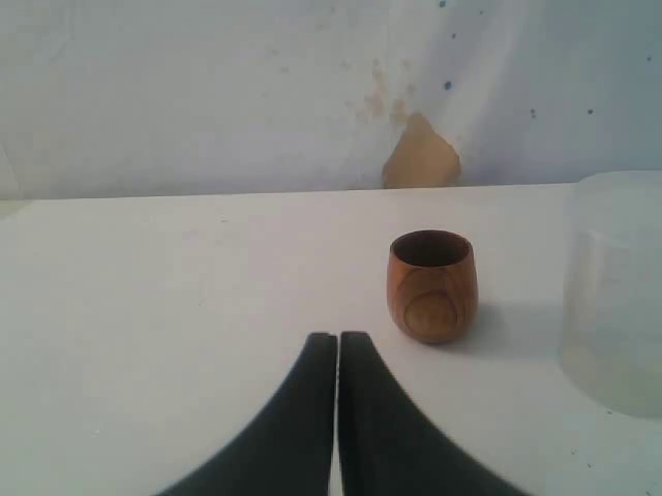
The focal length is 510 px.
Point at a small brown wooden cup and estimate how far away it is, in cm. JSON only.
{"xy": [430, 276], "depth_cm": 38.6}
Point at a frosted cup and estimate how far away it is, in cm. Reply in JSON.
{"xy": [612, 307], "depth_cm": 44.3}
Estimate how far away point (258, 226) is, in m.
0.672
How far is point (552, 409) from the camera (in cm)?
35.3
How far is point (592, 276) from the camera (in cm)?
49.1
